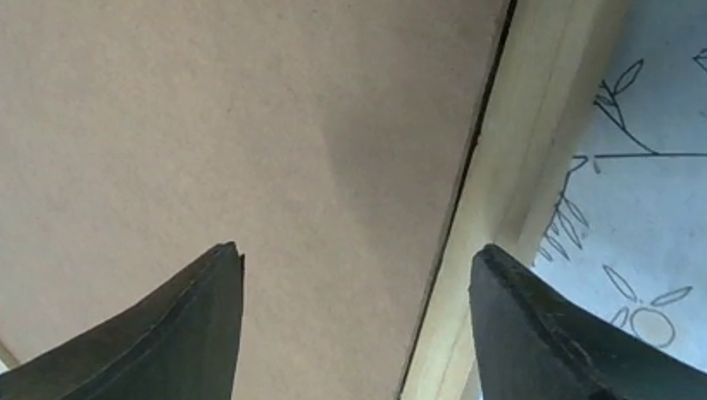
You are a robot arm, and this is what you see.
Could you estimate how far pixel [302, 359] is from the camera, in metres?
0.224m from the camera.
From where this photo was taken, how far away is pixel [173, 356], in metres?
Pixel [173, 356] sits about 0.098m away.
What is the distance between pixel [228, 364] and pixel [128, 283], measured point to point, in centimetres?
They're about 16.3cm apart.
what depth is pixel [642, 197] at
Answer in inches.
It's about 5.8in away.
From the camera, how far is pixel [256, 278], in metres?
0.225m from the camera.
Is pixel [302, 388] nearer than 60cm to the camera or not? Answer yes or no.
Yes.
